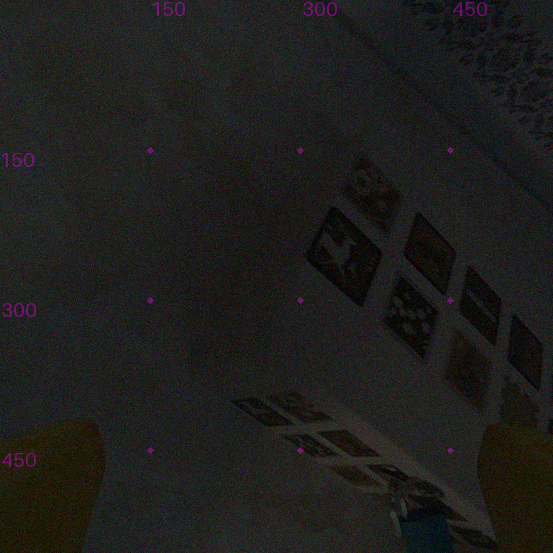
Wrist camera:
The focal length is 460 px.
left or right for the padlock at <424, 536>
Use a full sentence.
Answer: Horizontally, the padlock at <424, 536> is offset from the gripper to the right.
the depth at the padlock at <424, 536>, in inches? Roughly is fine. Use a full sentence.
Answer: In camera coordinates, the padlock at <424, 536> has a depth of 10 inches.
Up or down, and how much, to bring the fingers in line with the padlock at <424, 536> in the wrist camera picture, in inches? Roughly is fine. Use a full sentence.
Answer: The vertical component of the padlock at <424, 536>'s offset from the gripper axis, in the wrist image, is 6 inches down.
